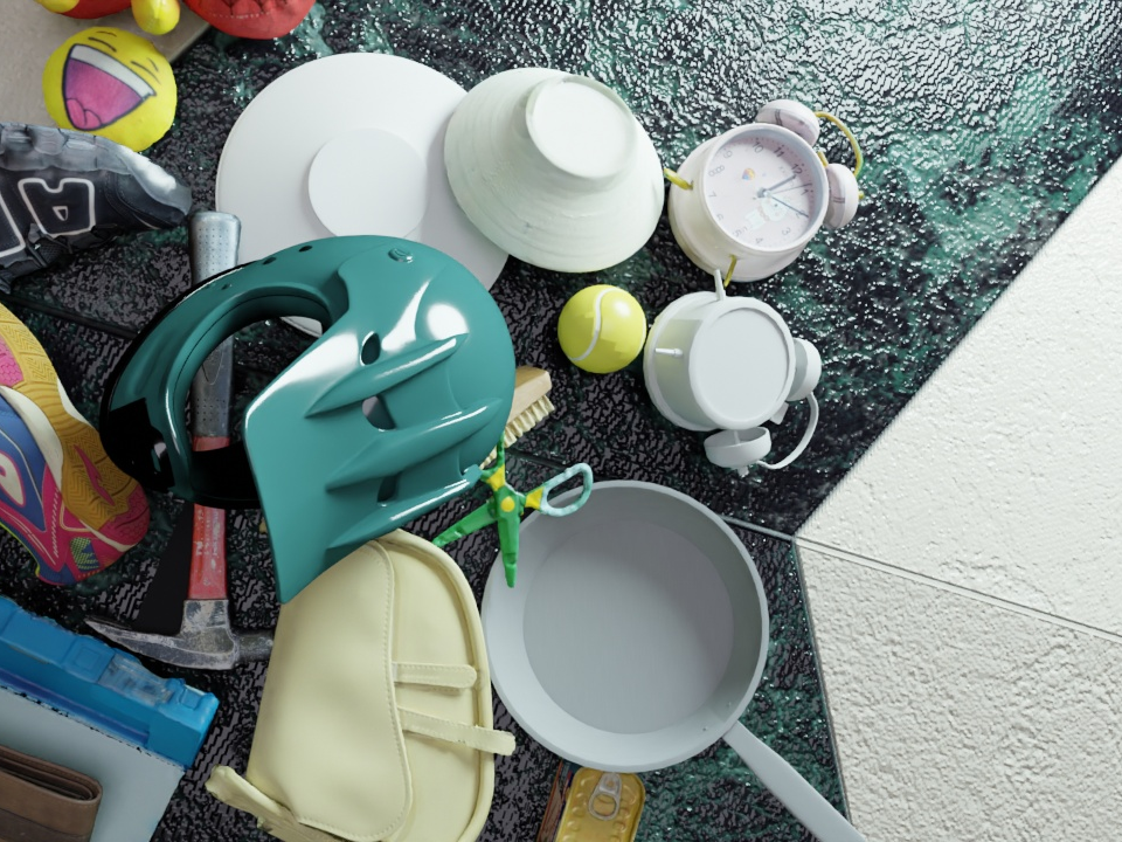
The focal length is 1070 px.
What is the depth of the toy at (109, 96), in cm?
78.2
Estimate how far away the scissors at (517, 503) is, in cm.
76.4
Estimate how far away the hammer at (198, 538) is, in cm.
76.8
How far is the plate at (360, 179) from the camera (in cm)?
80.4
